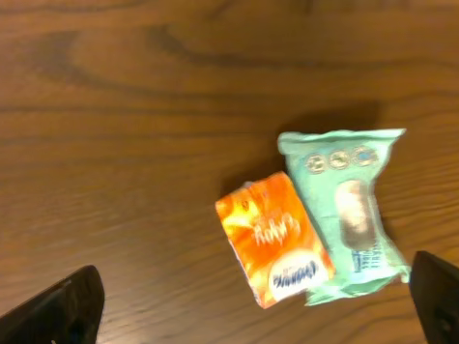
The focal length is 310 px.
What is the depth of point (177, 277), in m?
0.22
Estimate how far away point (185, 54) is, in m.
0.23
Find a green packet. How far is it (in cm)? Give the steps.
Position in the image: (335, 159)
Edges: (341, 130), (347, 296)
Size in the image = √((347 − 341)² + (296 − 130)²) = 166 px
True size ≈ 11.6 cm
Depth = focal length × true size ÷ size in the image = 310 × 11.6 ÷ 166 = 21.7 cm
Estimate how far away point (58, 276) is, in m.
0.21
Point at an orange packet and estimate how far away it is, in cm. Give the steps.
Position in the image: (284, 260)
Edges: (250, 185), (299, 292)
Size in the image = √((299 − 250)² + (292 − 185)²) = 118 px
True size ≈ 7.3 cm
Depth = focal length × true size ÷ size in the image = 310 × 7.3 ÷ 118 = 19.2 cm
